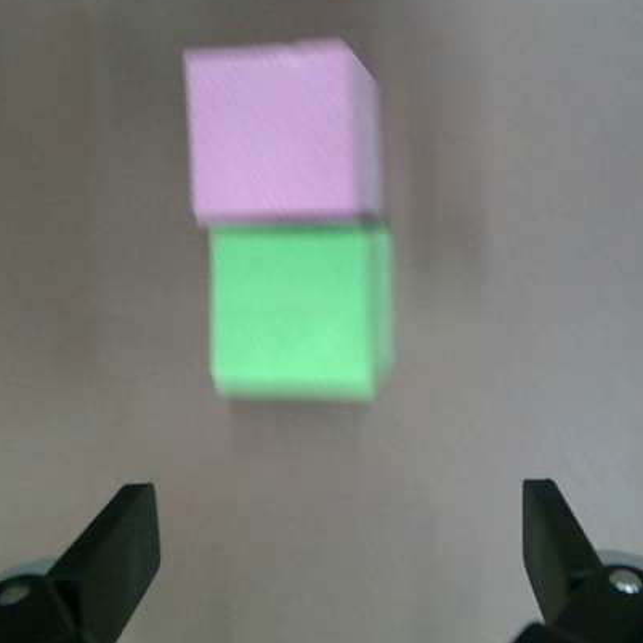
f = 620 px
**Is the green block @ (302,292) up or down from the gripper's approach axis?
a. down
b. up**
b. up

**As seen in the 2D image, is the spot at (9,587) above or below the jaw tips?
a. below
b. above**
a. below

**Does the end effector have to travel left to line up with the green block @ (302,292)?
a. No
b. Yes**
b. Yes

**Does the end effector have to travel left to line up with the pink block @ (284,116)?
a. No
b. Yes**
b. Yes

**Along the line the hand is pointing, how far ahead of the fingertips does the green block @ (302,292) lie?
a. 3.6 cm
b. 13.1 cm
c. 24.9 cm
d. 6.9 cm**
d. 6.9 cm

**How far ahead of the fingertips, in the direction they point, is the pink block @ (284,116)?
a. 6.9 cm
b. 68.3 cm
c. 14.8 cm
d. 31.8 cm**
a. 6.9 cm

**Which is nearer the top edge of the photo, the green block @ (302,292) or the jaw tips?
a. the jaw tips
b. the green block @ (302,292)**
b. the green block @ (302,292)

